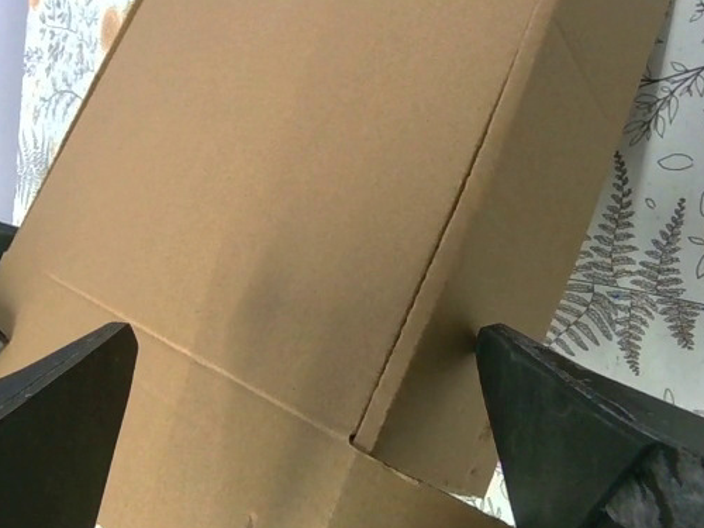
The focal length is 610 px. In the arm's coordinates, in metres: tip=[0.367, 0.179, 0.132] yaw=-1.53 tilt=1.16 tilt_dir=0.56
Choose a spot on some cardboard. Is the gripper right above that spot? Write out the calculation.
Cardboard: pixel (313, 206)
Going straight down, the gripper lands at: (306, 336)
Gap right in the image ~ -0.009 m
Gap up in the image ~ 0.034 m
Image right, in the arm's axes = (cos(yaw), sin(yaw)) = (cos(-1.53), sin(-1.53)) = (0.041, -0.999)
Image up, in the arm's axes = (-sin(yaw), cos(yaw)) = (0.999, 0.041)
Move = gap right * image right + gap up * image up = -0.009 * (0.041, -0.999) + 0.034 * (0.999, 0.041) = (0.034, 0.010) m
Target = tip + move = (0.367, 0.179) + (0.034, 0.010) = (0.401, 0.189) m
Length of the move = sqrt(0.034**2 + 0.010**2) = 0.035 m
Lined up (within 0.02 m)? 0.035 >= 0.02, so no
